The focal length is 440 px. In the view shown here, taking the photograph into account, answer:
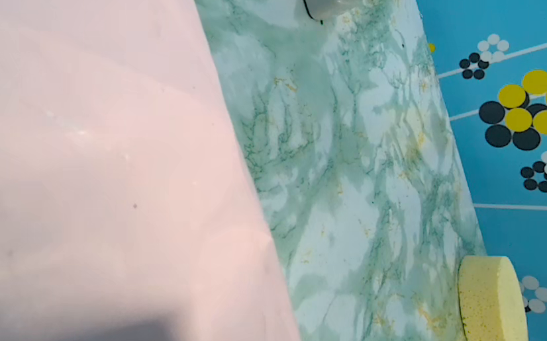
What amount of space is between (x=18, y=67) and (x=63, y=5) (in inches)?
0.58

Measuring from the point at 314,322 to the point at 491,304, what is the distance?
0.27m

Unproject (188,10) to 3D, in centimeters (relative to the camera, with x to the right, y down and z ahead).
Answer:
(-2.3, -4.1, 11.6)

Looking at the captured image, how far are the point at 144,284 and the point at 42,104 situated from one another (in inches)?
1.61

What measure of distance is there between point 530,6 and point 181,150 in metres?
0.58

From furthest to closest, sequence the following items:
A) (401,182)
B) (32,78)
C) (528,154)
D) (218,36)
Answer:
(528,154) > (401,182) > (218,36) > (32,78)

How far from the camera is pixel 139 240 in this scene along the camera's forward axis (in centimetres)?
9.3

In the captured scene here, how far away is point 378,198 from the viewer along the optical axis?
379mm

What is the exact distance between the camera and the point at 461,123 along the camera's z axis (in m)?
0.63

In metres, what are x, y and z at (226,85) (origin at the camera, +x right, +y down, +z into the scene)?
(-0.027, -0.045, 0.243)

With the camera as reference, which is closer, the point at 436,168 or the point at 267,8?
the point at 267,8

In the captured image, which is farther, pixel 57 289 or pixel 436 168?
pixel 436 168

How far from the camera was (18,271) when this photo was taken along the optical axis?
0.07m

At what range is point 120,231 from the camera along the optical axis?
3.51 inches

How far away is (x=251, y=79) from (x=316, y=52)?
0.291 ft

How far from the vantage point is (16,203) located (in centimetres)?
7.3

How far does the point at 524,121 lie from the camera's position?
0.60 metres

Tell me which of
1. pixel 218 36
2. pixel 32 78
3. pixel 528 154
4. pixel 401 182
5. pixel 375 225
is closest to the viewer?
pixel 32 78

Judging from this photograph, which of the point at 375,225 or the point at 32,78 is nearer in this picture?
the point at 32,78

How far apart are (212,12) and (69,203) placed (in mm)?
184

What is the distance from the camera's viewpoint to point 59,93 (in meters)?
0.08

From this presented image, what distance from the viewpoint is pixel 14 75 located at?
74mm

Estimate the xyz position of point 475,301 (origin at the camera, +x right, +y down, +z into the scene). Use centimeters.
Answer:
(19.0, 11.6, 49.1)
